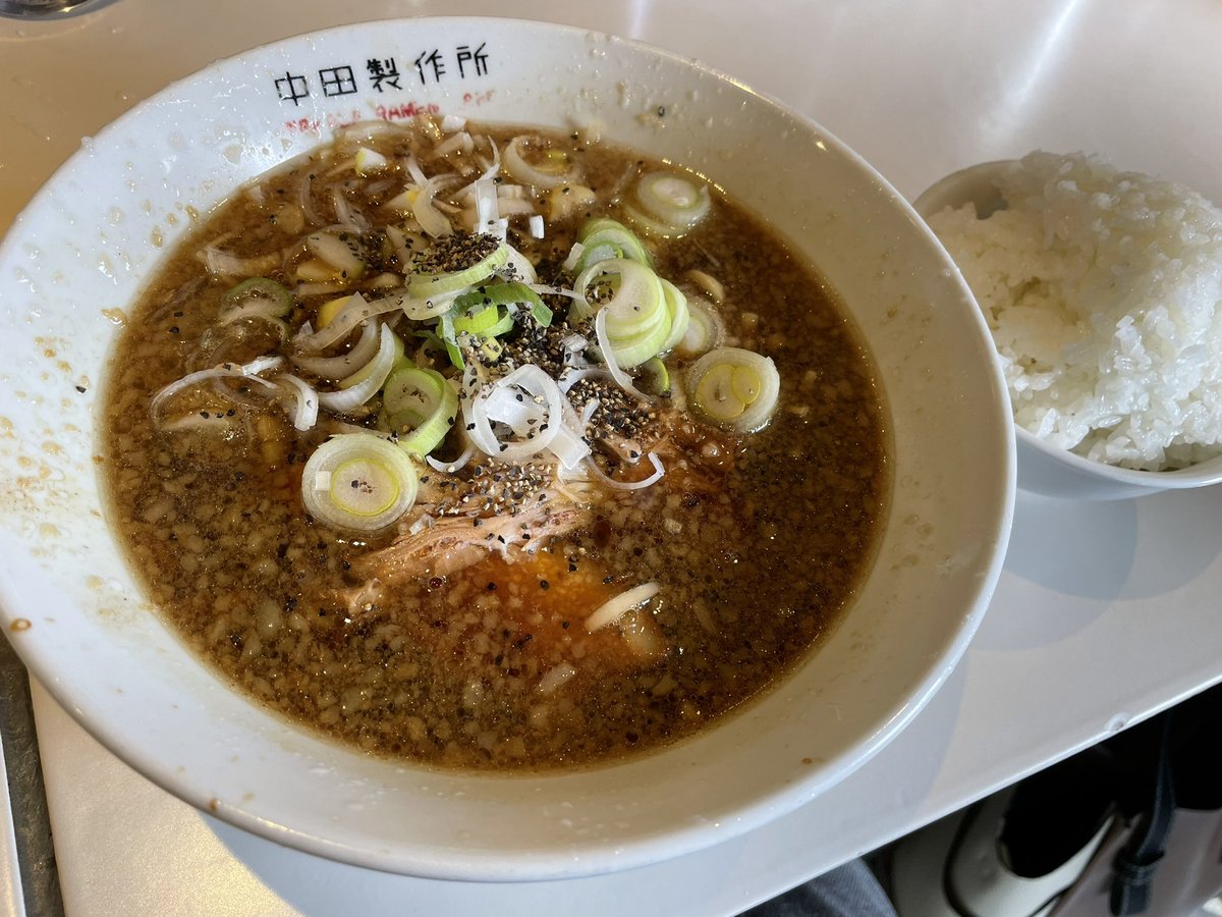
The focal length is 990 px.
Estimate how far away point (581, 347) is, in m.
0.225
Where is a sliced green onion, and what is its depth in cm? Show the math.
Position in the image: (358, 483)
Edges: (301, 485), (417, 481)
Span in pixels = sqrt((417 - 301)^2 + (485 - 481)^2) = 116 px
True span: about 2.4 cm
Depth = focal length * true span / span in pixels = 990 * 2.4 / 116 = 20.5 cm
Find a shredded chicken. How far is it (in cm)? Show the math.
Position in the image: (471, 540)
Edges: (356, 570), (587, 511)
Span in pixels = sqrt((587 - 356)^2 + (570 - 511)^2) = 238 px
True span: about 5.0 cm
Depth = focal length * true span / span in pixels = 990 * 5.0 / 238 = 20.8 cm
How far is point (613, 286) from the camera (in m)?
0.228
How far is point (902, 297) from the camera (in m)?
0.225
